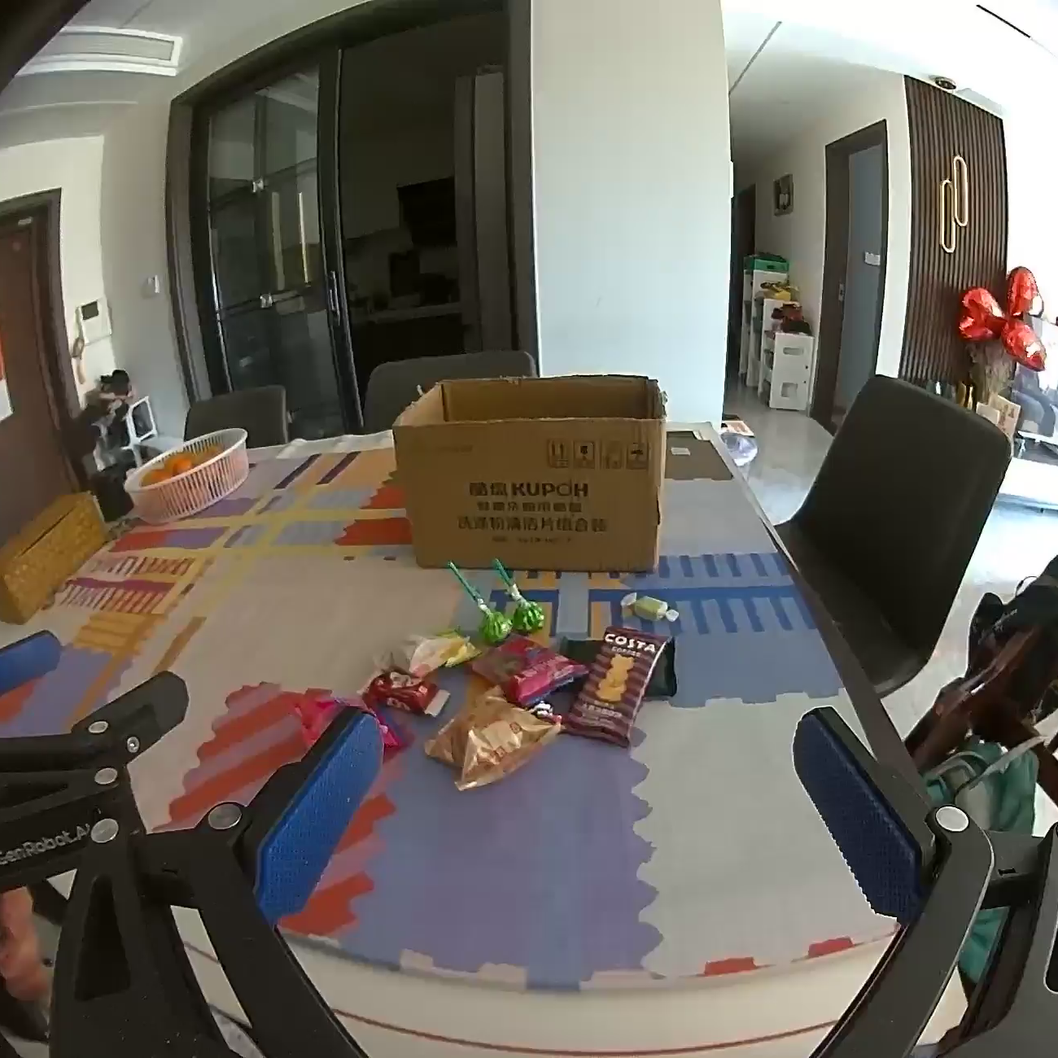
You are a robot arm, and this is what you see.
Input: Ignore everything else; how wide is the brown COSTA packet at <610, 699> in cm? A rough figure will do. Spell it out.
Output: four centimetres
